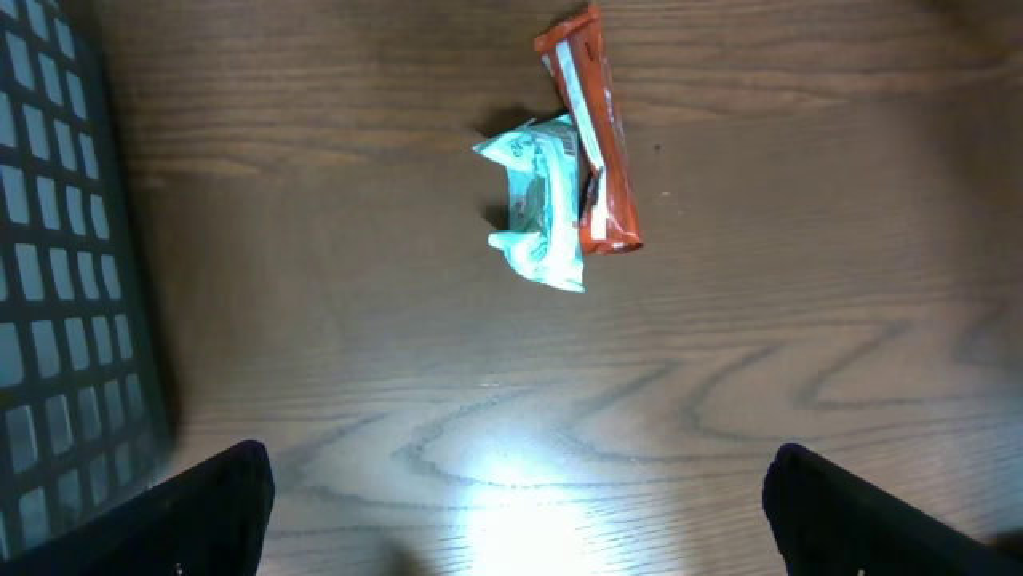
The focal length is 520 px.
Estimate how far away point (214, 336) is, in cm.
36.2
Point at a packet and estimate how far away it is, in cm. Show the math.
Pixel: (534, 149)
Opposite edges: (524, 125), (535, 280)
Span in pixels = sqrt((535 - 524)^2 + (280 - 125)^2) = 155 px
Actual span ≈ 10.3 cm
Depth = focal length * actual span / span in pixels = 520 * 10.3 / 155 = 34.6 cm
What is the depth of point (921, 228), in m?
0.412
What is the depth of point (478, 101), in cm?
37.8
